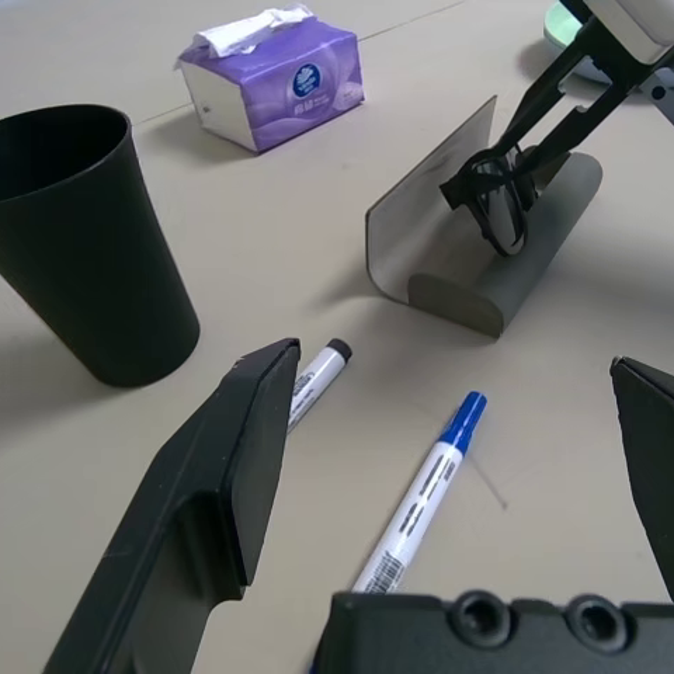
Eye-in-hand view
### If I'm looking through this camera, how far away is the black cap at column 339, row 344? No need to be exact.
29 centimetres

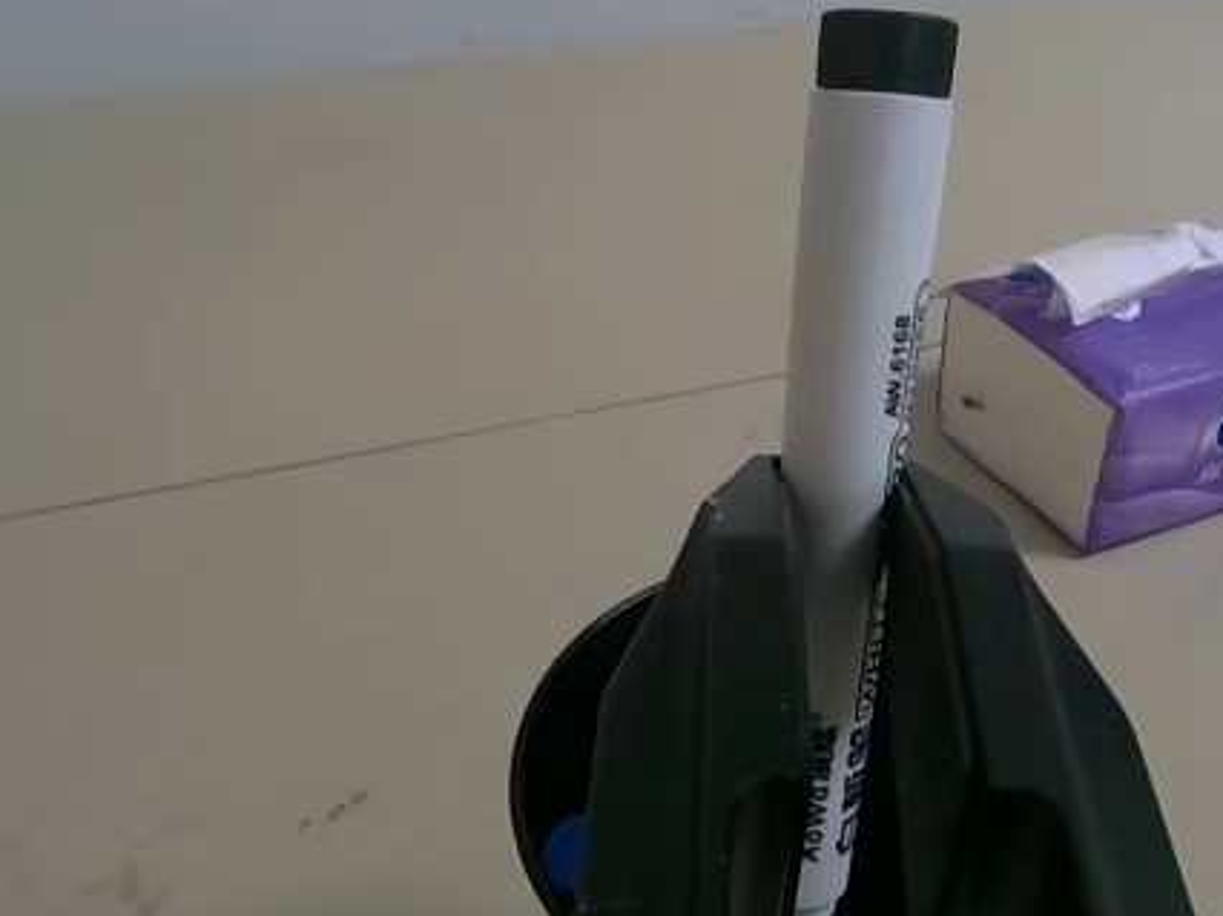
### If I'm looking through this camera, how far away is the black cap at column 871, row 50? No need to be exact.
10 centimetres

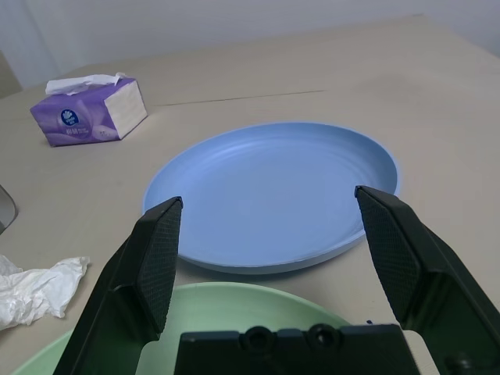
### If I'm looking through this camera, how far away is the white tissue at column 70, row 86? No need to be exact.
44 centimetres

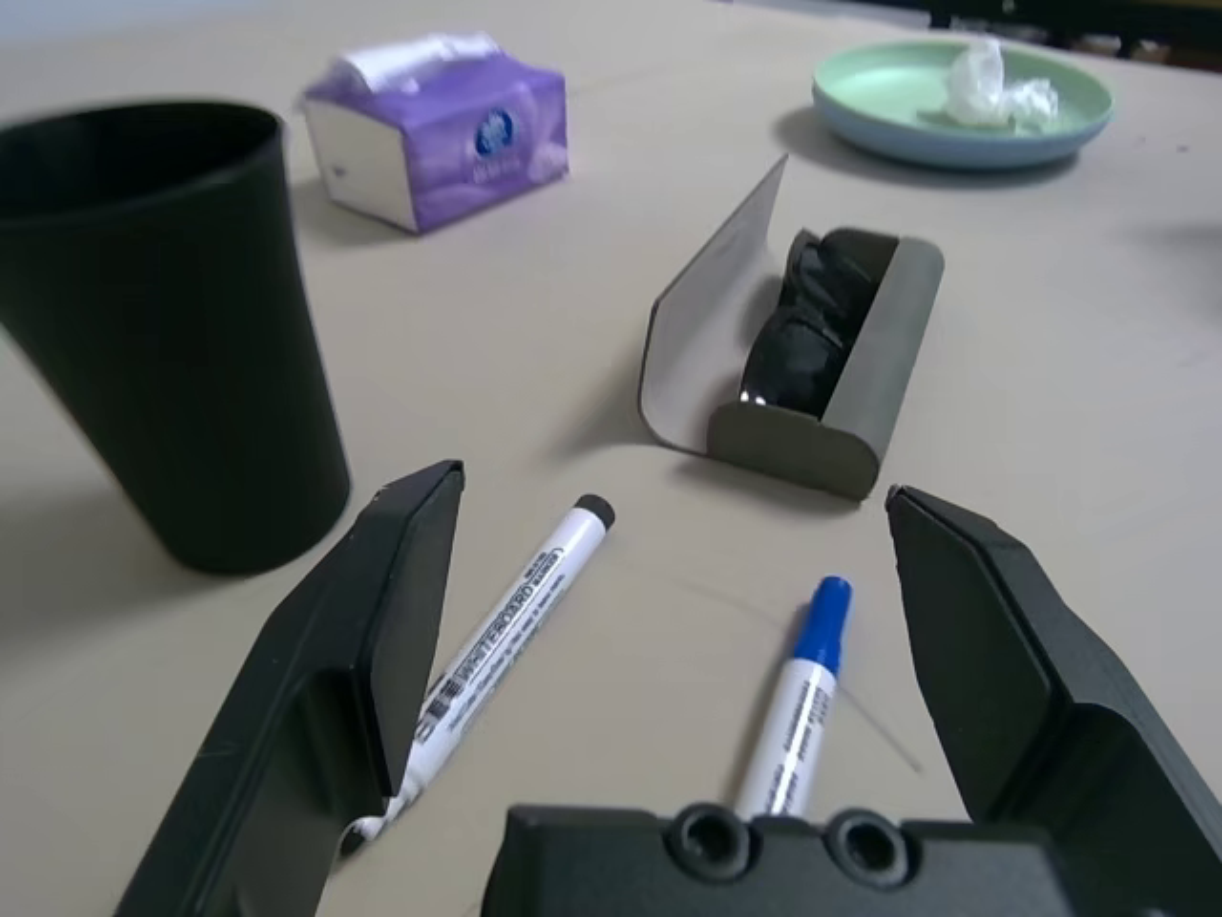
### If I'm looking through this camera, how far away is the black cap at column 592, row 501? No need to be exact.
24 centimetres

